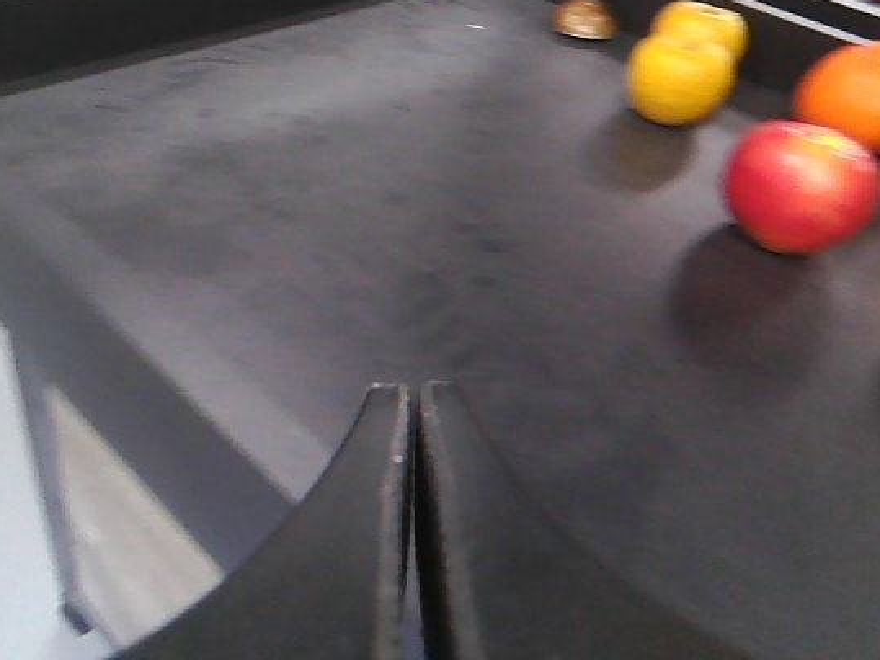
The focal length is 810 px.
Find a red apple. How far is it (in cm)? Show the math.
Location: (800, 185)
Opposite edges: (803, 123), (803, 252)
Size in the image = 252 - 123 = 129 px
True size: about 9.2 cm
Depth = focal length * true size / size in the image = 810 * 9.2 / 129 = 57.8 cm
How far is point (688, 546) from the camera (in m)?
0.387
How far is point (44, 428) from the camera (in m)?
0.749
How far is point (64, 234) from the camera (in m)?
0.403
